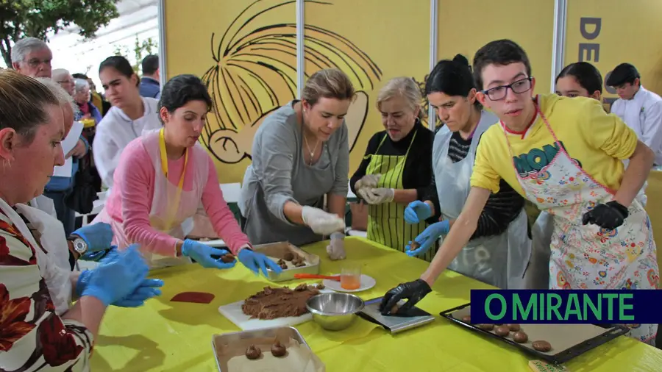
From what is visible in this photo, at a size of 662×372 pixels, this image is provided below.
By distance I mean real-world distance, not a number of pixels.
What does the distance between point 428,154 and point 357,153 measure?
2250 mm

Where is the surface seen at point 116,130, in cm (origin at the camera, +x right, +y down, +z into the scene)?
(-131, -34, 289)

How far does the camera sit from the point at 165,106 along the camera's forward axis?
6.64 ft

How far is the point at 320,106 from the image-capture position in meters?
2.18

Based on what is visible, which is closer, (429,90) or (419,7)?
(429,90)

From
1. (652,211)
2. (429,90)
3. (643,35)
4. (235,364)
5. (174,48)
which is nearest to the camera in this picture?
(235,364)

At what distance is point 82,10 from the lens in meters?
4.57

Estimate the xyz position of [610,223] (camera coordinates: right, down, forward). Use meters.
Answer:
(0.91, 0.12, 1.55)

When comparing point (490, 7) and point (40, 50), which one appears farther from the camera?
point (490, 7)

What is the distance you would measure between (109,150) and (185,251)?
137 cm

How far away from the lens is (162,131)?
2023 millimetres

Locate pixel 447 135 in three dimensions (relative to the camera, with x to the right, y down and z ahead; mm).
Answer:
(556, -240, 2262)

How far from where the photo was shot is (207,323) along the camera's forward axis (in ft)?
4.98

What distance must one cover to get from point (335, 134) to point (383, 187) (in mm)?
415

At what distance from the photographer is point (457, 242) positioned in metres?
1.80

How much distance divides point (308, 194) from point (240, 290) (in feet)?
2.53

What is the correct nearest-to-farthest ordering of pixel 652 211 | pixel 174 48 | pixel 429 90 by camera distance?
1. pixel 429 90
2. pixel 652 211
3. pixel 174 48

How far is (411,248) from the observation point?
2.10 m

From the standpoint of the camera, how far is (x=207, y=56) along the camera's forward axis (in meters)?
4.16

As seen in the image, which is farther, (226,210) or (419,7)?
(419,7)

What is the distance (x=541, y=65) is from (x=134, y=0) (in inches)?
168

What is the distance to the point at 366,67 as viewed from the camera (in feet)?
15.6

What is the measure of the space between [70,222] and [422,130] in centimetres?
240
